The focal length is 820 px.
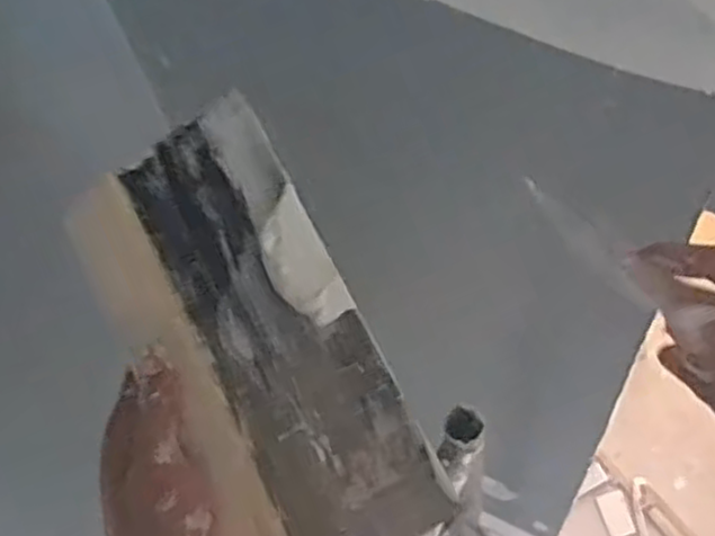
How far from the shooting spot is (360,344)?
404 millimetres

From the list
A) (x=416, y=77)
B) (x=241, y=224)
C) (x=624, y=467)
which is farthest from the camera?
(x=624, y=467)

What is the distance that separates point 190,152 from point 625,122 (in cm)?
62.4

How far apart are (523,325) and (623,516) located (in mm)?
1501

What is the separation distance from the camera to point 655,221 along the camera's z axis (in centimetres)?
94.9

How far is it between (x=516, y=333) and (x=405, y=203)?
0.734ft

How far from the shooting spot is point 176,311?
445 millimetres

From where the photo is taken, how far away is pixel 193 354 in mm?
436

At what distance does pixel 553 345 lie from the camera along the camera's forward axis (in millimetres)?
1042

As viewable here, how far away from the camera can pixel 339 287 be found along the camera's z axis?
413mm

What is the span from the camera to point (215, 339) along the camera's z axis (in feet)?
1.430

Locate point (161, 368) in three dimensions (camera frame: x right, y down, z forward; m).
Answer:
(-0.097, 0.051, 0.425)

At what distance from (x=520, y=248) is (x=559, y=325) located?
0.113 meters

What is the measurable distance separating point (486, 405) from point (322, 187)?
36.1 centimetres

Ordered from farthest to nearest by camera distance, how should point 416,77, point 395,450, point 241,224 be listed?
point 416,77, point 241,224, point 395,450

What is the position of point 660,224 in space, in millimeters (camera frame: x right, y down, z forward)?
(364, -52, 949)

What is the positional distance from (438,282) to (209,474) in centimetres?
67.2

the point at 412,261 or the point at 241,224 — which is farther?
the point at 412,261

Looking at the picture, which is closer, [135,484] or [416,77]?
[135,484]

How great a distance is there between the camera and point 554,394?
1051 millimetres

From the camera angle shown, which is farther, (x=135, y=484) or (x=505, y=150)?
(x=505, y=150)

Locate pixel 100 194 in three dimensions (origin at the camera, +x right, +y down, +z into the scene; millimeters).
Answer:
(-136, -40, 456)

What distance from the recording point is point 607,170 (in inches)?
37.56
